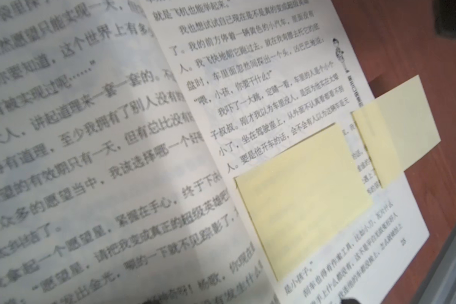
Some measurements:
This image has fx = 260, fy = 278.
Can you estimate how wide the inner note at (304,197) actually is? Answer in a sentence. -> The estimated width of the inner note at (304,197) is 5.7 cm.
The overhanging note at (401,126) to the inner note at (304,197), how far? Answer in a sentence. -> The real-world distance between the overhanging note at (401,126) and the inner note at (304,197) is approximately 12.1 cm.
How far from the camera would you say the inner note at (304,197) is? Answer in a sentence. -> From the viewpoint of this photo, the inner note at (304,197) is 14.7 cm away.
